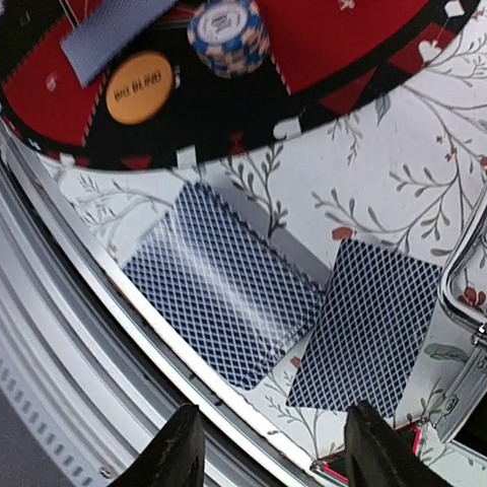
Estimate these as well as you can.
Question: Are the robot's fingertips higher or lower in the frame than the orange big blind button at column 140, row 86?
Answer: In the frame, the robot's fingertips appear lower than the orange big blind button at column 140, row 86.

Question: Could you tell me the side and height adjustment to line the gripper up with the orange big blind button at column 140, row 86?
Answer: I'd say 81mm to the left and 93mm up.

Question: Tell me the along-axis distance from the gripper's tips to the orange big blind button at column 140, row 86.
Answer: 151mm.

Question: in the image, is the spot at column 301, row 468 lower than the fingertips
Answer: Yes.

